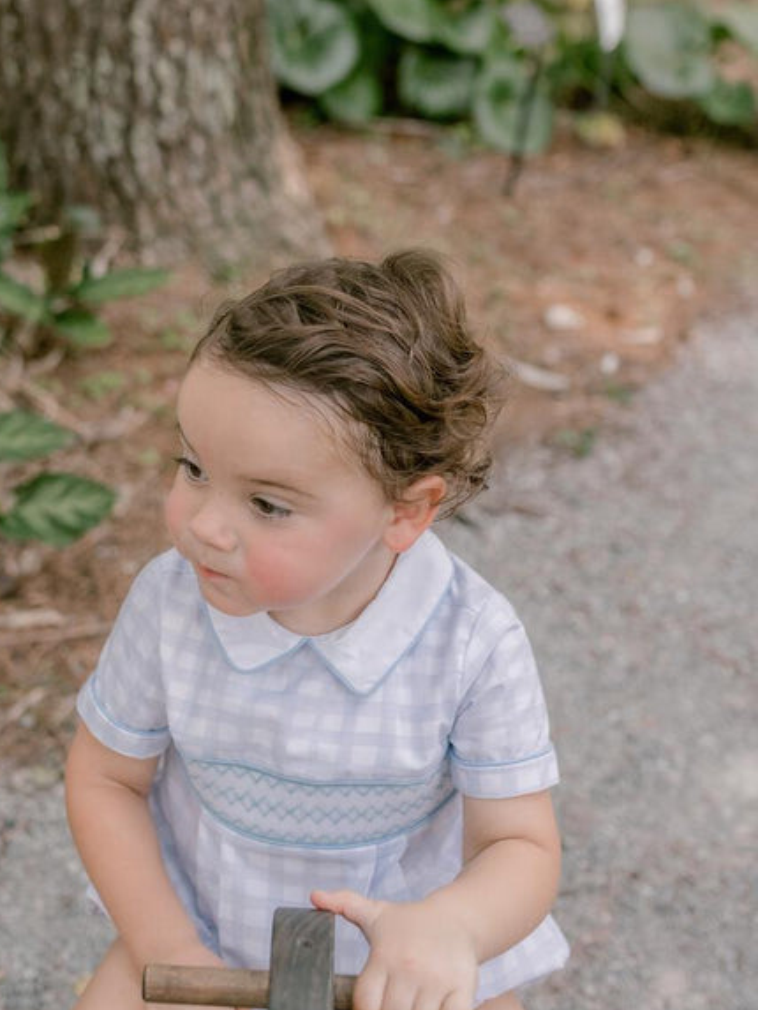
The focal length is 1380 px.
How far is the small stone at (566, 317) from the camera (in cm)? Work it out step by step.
Endpoints: (544, 319), (584, 319)
Physical size: about 11.4 cm
Size in the image = 584 - 544 = 40 px
Depth = focal length * physical size / size in the image = 1380 * 11.4 / 40 = 393.3 cm
